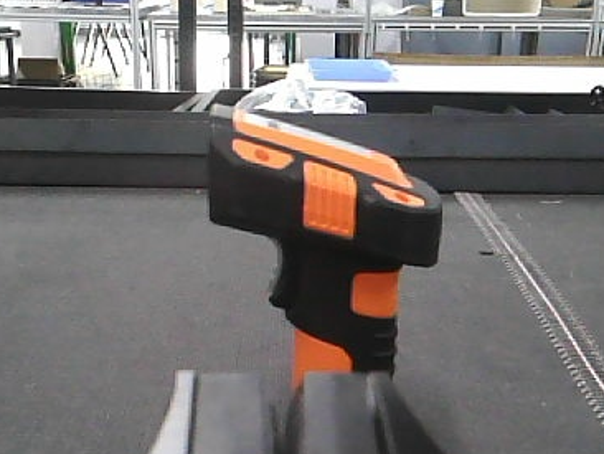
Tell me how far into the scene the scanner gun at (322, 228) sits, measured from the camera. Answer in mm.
About 307 millimetres from the camera.
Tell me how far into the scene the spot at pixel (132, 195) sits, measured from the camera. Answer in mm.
About 896 millimetres from the camera.
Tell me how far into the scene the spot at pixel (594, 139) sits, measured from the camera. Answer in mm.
About 920 millimetres from the camera.
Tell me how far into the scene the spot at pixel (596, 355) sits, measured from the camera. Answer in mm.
About 546 millimetres from the camera.
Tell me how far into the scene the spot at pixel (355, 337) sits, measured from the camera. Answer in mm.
About 341 millimetres from the camera.
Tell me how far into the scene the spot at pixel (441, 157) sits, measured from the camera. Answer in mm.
About 925 millimetres from the camera.
